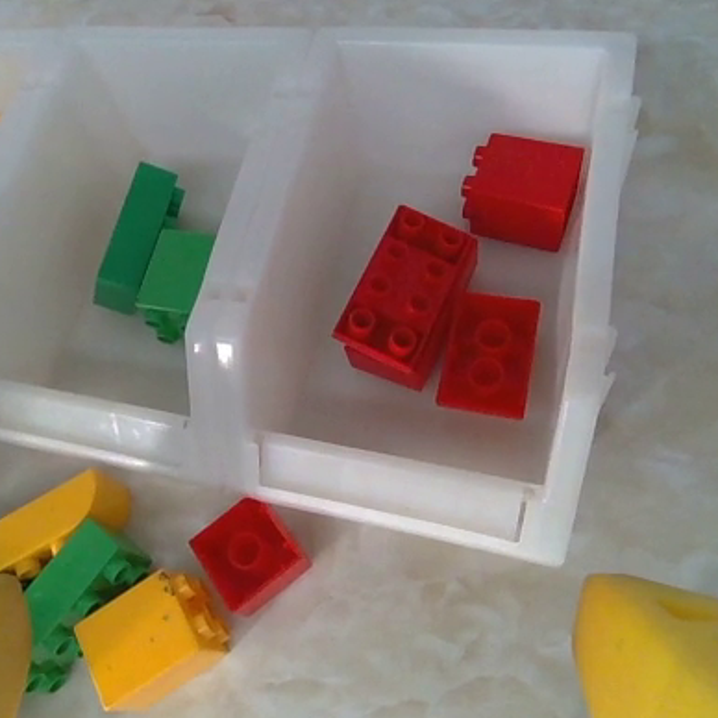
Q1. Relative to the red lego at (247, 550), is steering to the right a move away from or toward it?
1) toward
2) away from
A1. 2

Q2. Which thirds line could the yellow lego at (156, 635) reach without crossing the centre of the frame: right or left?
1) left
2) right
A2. 1

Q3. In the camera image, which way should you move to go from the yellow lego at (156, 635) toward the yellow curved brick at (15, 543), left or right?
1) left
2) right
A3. 1

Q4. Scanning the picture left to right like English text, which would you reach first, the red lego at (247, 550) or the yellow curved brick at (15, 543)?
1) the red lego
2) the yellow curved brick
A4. 2

